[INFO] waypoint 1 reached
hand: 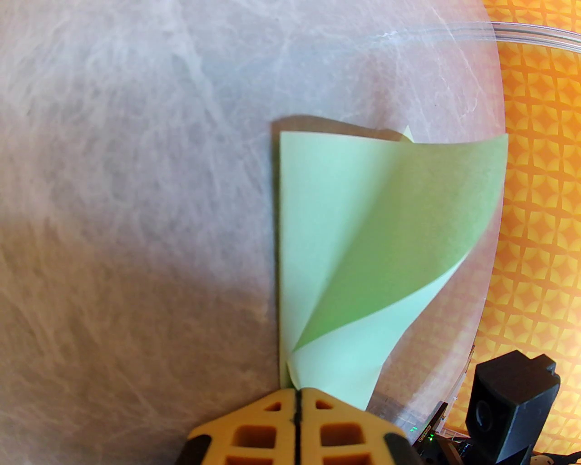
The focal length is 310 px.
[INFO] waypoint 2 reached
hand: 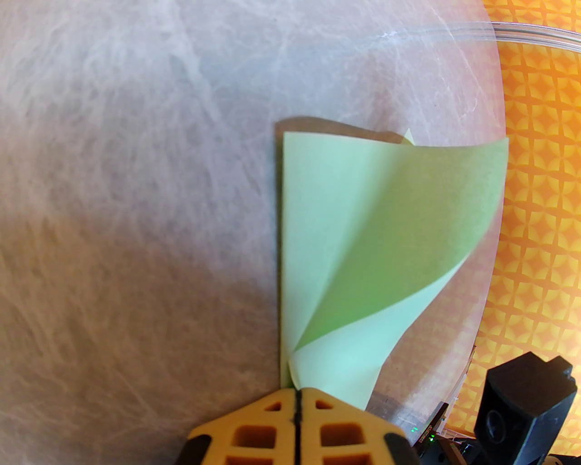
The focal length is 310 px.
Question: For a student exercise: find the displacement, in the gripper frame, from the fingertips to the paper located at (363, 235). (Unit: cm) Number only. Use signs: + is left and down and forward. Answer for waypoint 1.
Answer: [-2.9, -4.3, +2.1]

